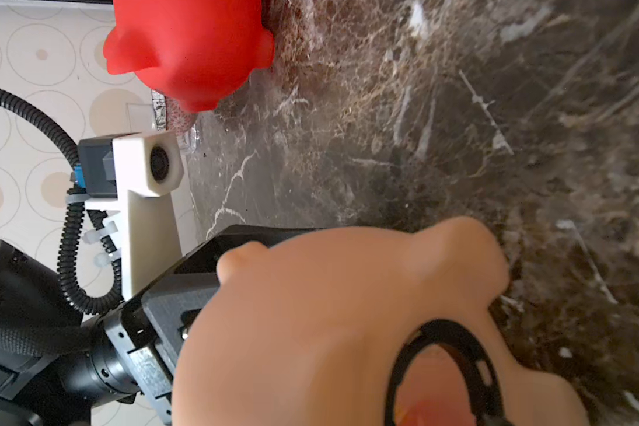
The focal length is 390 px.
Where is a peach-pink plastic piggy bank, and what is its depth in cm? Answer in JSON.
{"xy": [261, 381], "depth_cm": 8.7}
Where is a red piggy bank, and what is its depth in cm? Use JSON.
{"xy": [191, 38], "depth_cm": 24.9}
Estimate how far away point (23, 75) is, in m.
0.676
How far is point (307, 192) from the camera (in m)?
0.265
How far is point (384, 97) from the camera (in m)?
0.180
